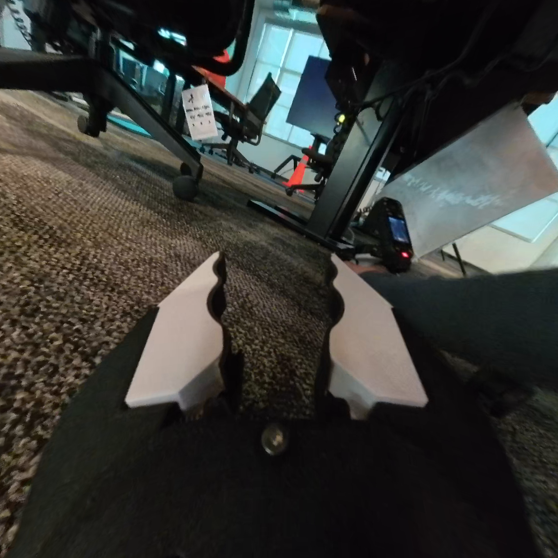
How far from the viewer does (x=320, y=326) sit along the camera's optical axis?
324 millimetres

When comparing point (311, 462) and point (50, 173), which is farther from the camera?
point (50, 173)

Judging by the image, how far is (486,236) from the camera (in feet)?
14.056

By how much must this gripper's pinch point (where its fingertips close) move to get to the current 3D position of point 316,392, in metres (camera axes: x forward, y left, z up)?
(0.064, -0.035, -0.120)

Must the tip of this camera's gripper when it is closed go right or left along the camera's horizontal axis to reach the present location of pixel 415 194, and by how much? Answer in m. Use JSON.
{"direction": "right", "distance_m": 0.468}

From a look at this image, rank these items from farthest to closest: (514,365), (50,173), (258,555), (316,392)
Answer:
1. (50,173)
2. (514,365)
3. (316,392)
4. (258,555)

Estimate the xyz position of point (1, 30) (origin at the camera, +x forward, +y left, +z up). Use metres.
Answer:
(1.578, 1.869, 1.673)

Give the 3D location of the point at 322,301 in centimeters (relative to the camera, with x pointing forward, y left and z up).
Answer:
(40.1, -7.4, -3.9)

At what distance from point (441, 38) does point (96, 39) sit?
84.1cm

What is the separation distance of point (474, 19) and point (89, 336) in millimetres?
871

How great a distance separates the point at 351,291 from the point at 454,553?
7.5cm

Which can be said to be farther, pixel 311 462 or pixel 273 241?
pixel 273 241

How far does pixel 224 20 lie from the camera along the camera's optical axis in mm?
563

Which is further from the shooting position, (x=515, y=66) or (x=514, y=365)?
(x=515, y=66)

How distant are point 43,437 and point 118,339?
7.3 cm

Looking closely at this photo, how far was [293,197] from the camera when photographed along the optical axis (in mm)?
2388

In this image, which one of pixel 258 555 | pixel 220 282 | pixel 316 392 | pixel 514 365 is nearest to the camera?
pixel 258 555

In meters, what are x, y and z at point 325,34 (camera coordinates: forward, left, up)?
(0.853, -0.171, 0.891)

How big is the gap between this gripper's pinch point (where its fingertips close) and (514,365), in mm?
273

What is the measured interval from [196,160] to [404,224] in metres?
0.509

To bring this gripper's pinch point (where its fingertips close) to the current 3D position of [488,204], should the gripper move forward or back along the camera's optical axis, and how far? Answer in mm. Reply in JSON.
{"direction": "forward", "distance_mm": 599}

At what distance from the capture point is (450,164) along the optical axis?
75.5 centimetres

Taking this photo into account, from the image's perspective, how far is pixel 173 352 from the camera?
73 mm

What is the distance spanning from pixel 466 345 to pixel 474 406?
10.41 inches

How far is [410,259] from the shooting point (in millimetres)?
352

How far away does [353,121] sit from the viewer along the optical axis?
68.5 centimetres

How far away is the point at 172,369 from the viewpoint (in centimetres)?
6.8
